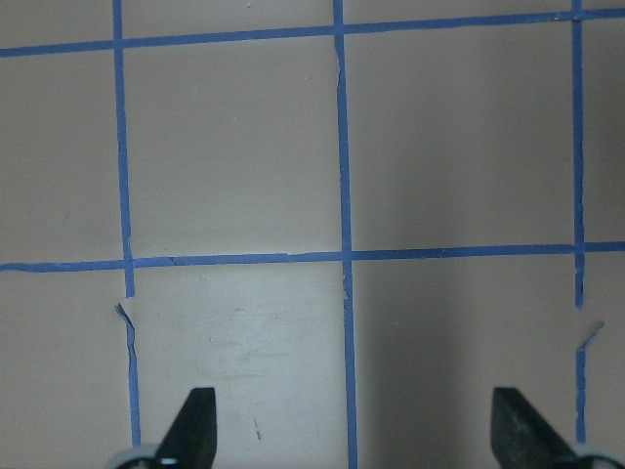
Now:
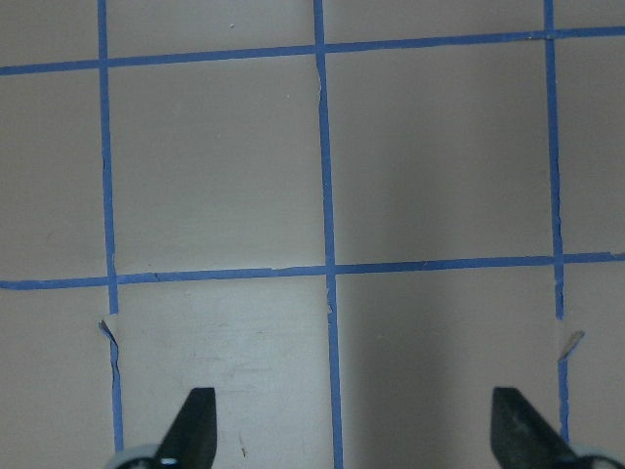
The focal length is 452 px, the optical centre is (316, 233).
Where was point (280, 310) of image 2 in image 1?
[296, 295]
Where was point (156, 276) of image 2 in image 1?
[172, 260]
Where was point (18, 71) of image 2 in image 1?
[32, 52]
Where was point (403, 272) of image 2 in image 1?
[420, 259]
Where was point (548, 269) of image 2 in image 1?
[568, 257]
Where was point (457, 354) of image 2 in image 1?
[473, 342]
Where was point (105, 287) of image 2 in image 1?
[122, 271]
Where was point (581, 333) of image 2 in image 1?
[600, 323]
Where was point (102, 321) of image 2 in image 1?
[118, 304]
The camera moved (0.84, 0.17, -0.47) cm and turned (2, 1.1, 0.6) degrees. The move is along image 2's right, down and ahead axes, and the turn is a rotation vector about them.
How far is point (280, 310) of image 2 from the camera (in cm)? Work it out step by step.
In image 1: (296, 295)
Lens distortion: small
Without the rotation = (296, 295) rotated by (-2, -1.1, -0.6) degrees = (288, 311)
Disparity in x = 288 - 280 = 8 px, too small to triangulate
Depth by eye ~ 49.2 cm
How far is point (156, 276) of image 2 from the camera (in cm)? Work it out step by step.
In image 1: (172, 260)
Lens distortion: small
Without the rotation = (172, 260) rotated by (-2, -1.1, -0.6) degrees = (162, 278)
Disparity in x = 162 - 156 = 6 px, too small to triangulate
Depth by eye ~ 49.8 cm
